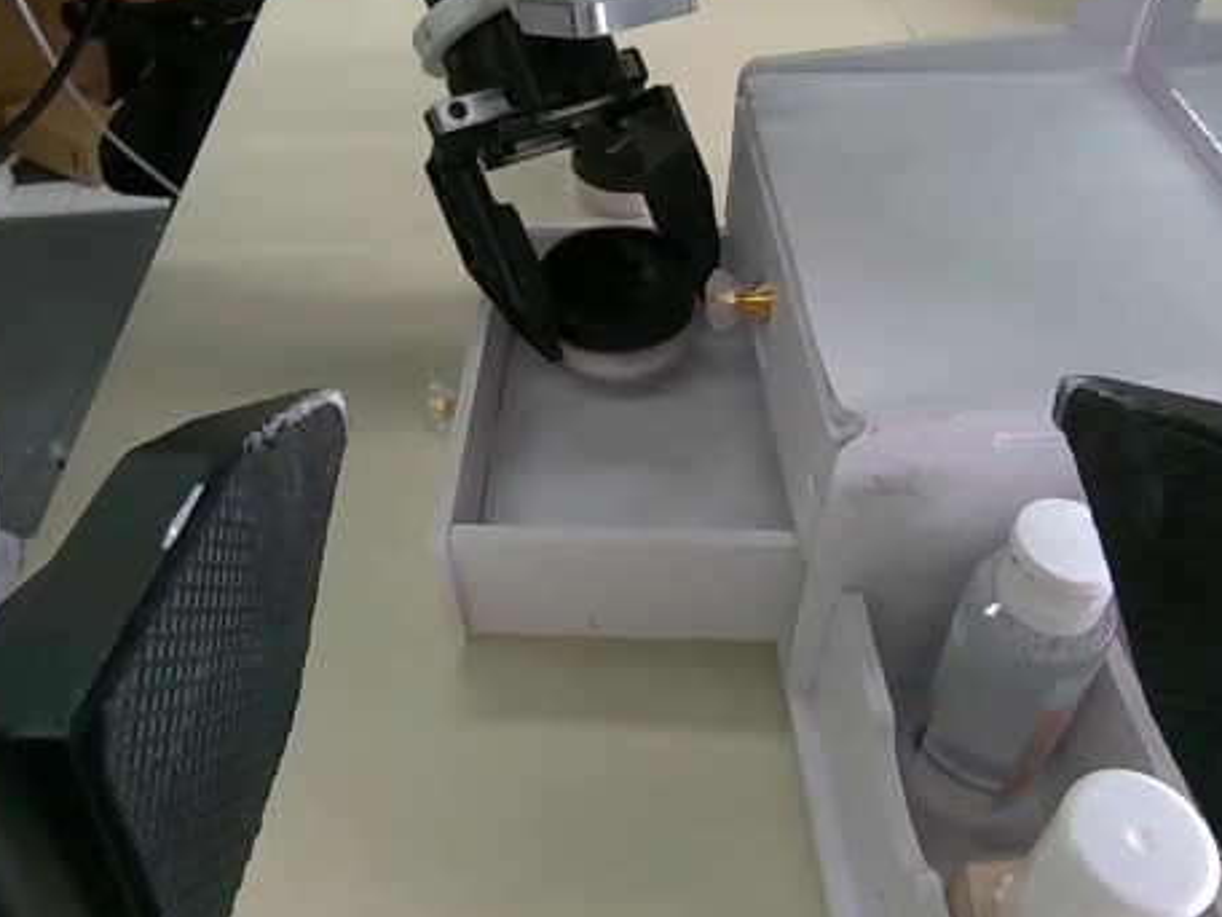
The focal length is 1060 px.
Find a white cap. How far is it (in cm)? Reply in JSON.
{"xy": [1054, 580], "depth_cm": 21.3}
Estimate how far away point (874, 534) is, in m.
0.26
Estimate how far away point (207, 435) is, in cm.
7.9
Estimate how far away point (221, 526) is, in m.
0.07
